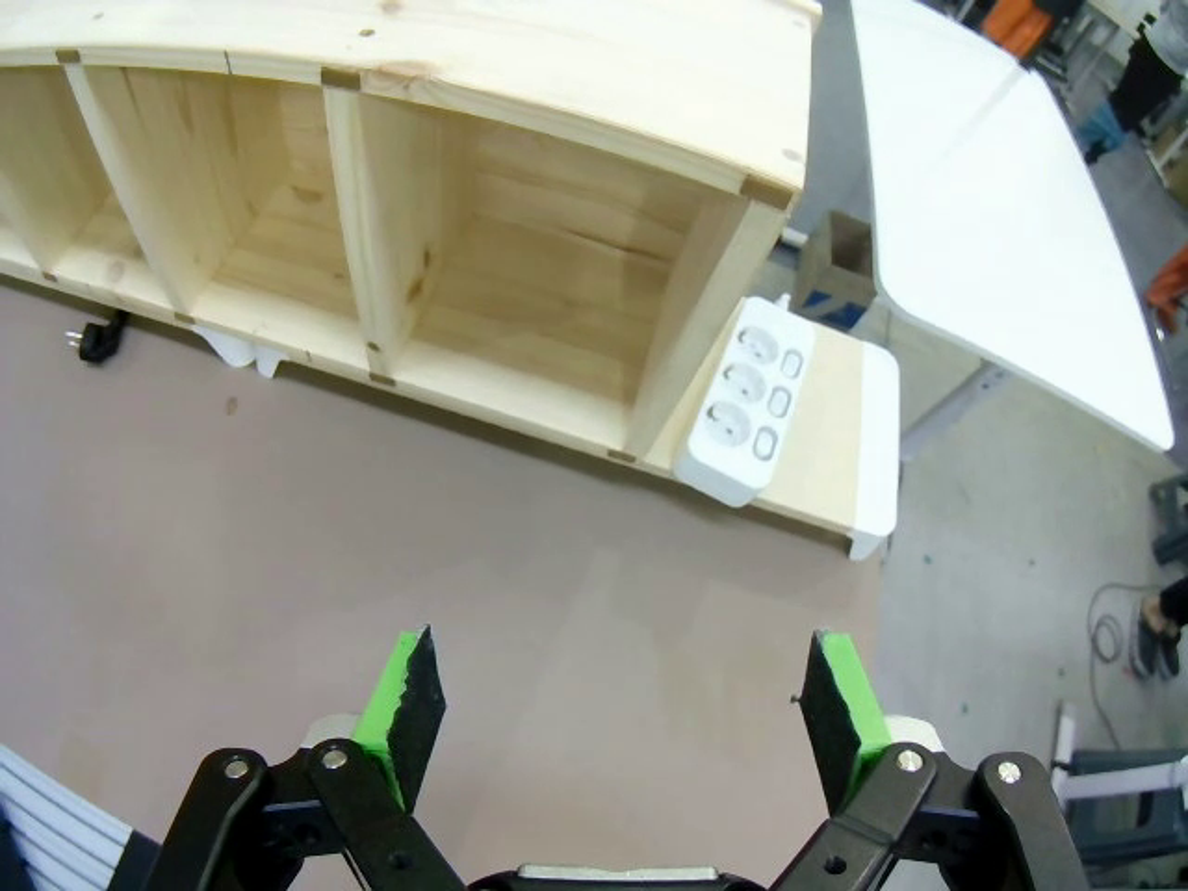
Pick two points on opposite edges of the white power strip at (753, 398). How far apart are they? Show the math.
Real span ≈ 6.9 cm
Endpoints: (711, 381), (792, 415)
Span in the image = √((792 - 711)² + (415 - 381)²) = 88 px
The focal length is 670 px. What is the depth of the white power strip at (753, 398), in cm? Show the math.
Distance from the camera = focal length · real span / span in the image = 670 · 6.9 / 88 = 52.5 cm
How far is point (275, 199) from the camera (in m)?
0.534
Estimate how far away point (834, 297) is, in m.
1.871
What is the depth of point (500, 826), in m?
0.432
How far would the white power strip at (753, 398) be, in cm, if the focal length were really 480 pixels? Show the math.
Distance from the camera = focal length · real span / span in the image = 480 · 6.9 / 88 = 37.6 cm
